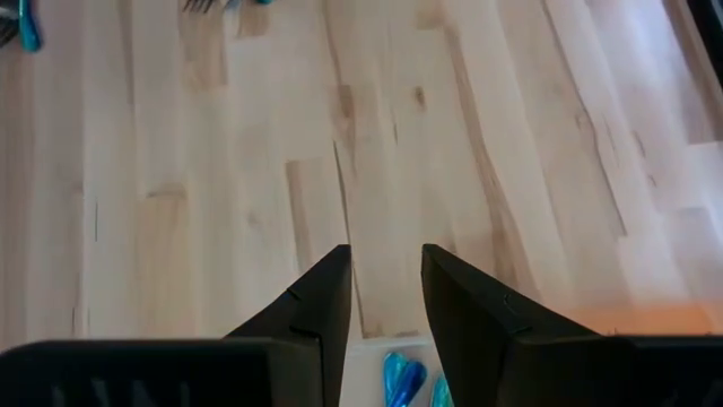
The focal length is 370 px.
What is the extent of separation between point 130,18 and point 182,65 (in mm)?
76

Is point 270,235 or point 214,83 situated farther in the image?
point 214,83

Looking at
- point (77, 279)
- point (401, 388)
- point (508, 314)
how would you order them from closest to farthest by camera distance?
point (508, 314) → point (401, 388) → point (77, 279)

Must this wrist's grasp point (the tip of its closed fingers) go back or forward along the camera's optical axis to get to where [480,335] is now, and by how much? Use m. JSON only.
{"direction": "back", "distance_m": 0.039}

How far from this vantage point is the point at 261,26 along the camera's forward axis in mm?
351

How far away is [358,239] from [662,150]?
280mm

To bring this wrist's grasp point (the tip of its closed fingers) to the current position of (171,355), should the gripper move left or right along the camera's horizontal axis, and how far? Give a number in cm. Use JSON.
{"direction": "left", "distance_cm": 2.8}

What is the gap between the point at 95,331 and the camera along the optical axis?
0.952 ft

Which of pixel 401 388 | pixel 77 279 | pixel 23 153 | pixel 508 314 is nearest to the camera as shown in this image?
pixel 508 314

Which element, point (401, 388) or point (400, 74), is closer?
point (401, 388)

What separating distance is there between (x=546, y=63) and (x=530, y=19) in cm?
4.8

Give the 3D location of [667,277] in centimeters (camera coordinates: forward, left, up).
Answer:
(29.9, -25.2, -6.3)

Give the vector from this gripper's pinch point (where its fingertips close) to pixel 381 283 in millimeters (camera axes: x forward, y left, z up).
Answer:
(190, -7, -48)

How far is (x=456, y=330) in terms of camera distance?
81mm

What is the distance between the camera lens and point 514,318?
0.213ft

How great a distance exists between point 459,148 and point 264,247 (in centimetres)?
18.7

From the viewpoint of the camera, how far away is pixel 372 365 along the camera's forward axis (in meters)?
0.28

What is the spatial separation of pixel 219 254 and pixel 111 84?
194mm

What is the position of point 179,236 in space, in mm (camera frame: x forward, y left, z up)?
(307, 151, -30)

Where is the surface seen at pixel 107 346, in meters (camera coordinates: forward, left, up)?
(0.034, 0.024, -0.014)

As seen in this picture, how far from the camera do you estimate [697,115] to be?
329 millimetres

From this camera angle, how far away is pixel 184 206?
0.31 m

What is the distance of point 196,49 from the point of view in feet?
1.13

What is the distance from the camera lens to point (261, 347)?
0.112 ft

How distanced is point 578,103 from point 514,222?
0.13 metres

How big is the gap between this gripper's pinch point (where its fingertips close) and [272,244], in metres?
0.21

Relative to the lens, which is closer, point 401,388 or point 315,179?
point 401,388
